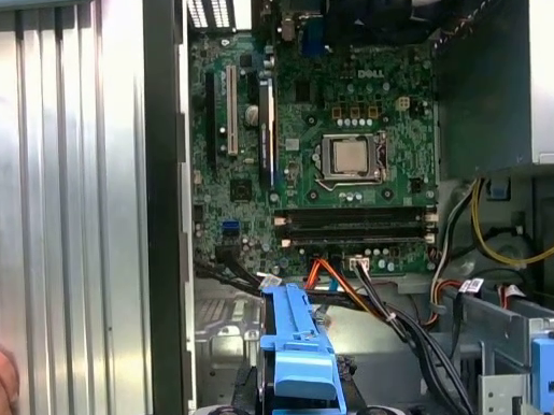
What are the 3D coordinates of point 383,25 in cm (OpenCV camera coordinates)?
(8.6, -14.7, 34.8)

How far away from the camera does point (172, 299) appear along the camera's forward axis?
0.26 metres

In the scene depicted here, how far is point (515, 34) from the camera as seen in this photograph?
30.9 centimetres

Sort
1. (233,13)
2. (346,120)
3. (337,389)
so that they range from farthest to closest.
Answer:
(346,120)
(233,13)
(337,389)

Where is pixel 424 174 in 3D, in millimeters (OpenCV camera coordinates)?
(148, -33, 430)

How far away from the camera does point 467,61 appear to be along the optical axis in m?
0.38

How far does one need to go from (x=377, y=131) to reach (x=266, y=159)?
0.14 meters

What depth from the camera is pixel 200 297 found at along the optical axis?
16.57 inches

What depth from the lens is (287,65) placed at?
42.7 cm

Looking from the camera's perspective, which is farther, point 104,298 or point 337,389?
point 104,298

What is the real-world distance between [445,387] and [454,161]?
206 millimetres

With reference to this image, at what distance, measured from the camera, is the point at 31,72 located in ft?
1.41

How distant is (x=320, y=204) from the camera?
425 mm

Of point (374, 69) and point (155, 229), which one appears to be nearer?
point (155, 229)

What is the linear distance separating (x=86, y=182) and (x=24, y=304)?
141mm

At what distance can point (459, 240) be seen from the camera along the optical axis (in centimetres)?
43.9

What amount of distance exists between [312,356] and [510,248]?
15.05 inches

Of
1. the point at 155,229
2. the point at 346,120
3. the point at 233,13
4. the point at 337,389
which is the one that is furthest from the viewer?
the point at 346,120

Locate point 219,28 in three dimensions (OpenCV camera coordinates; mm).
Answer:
(-55, -173, 414)

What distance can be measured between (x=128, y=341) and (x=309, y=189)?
0.24 meters

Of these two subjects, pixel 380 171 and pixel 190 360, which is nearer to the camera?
pixel 190 360

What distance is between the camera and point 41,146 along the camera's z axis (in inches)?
16.91

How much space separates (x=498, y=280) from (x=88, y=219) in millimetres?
417
